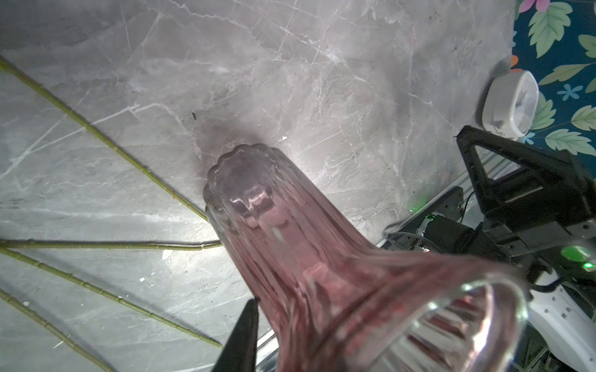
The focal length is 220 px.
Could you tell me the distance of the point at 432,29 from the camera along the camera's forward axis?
31.3 cm

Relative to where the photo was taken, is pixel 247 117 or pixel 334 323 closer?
pixel 334 323

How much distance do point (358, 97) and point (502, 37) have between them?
0.308 m

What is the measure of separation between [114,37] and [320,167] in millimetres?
231

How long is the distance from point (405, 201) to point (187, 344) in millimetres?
388

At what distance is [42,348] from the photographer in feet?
0.622

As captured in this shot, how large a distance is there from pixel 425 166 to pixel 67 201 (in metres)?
0.473

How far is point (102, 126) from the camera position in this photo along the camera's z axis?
0.171 meters

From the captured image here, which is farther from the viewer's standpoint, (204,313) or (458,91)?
(458,91)

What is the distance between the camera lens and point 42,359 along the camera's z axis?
0.630 feet

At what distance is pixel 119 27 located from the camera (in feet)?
0.530

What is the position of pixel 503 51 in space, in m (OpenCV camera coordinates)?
(0.351, -0.216, 0.400)

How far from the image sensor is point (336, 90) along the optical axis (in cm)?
26.8

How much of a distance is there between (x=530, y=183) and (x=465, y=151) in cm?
5.4

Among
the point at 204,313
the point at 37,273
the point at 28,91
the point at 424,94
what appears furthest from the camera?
the point at 424,94

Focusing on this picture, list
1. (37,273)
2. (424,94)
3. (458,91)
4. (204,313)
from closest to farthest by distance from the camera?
(37,273) → (204,313) → (424,94) → (458,91)

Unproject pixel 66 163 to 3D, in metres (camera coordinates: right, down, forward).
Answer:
(-0.194, -0.018, 0.166)

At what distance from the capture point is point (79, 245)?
0.181 metres

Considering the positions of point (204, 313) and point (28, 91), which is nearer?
point (28, 91)

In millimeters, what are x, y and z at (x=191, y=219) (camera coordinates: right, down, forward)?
(-117, 34, 226)

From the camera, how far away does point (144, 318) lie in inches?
9.02

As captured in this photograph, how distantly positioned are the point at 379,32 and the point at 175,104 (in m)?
0.251

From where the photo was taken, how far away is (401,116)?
33.0 cm
